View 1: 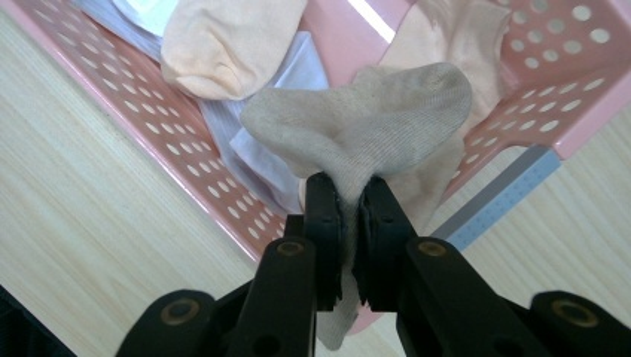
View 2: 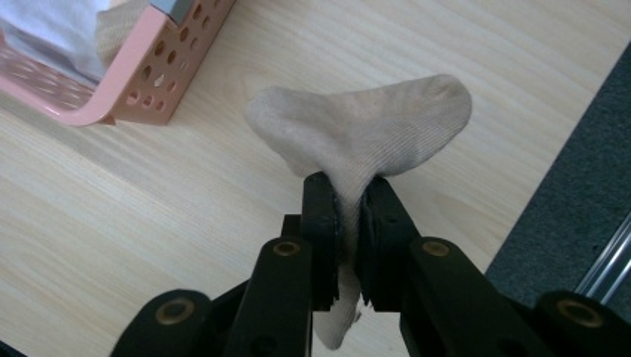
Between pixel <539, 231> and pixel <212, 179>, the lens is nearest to pixel <212, 179>.
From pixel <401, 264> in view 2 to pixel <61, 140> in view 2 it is 25.9 cm.
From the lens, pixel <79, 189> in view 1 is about 24.0 cm away.
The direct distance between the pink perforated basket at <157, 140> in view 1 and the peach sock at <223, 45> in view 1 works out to 8.3 cm.
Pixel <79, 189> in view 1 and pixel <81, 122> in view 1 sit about 5.0 cm from each other.
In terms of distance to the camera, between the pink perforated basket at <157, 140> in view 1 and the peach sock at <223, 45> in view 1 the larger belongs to the peach sock.
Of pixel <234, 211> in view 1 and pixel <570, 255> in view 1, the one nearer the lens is pixel <234, 211> in view 1.
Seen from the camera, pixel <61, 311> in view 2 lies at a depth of 23.6 cm.
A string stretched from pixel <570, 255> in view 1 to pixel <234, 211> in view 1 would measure 25.4 cm.
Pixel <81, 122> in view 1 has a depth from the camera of 23.5 cm.
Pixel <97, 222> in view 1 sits 24.2 cm from the camera.
